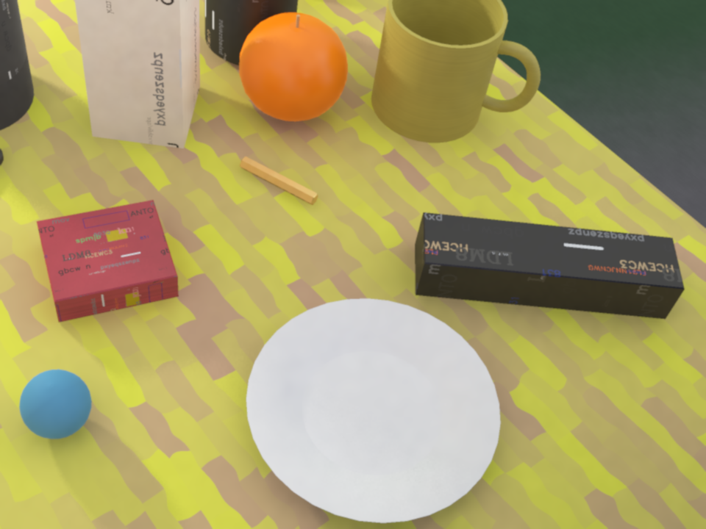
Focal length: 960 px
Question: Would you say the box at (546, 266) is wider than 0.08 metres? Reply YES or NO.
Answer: NO.

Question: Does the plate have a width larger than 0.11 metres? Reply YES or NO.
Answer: YES.

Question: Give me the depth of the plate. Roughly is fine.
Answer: Approximately 0.59 metres.

